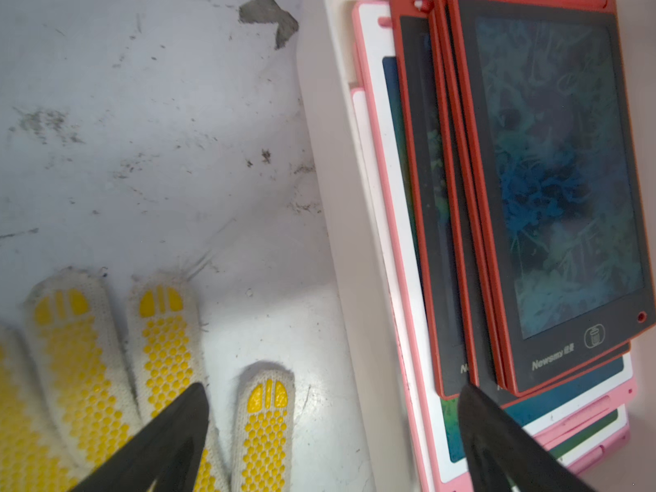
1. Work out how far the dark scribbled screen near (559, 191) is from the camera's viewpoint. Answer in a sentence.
In this image, the depth of the dark scribbled screen near (559, 191) is roughly 13 cm.
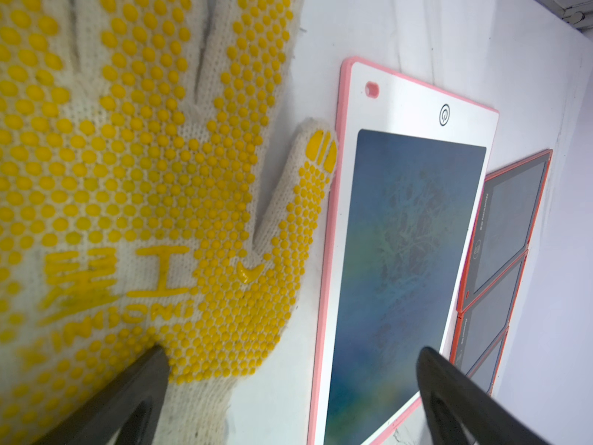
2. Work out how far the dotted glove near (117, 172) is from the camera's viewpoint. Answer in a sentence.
In this image, the depth of the dotted glove near (117, 172) is roughly 7 cm.
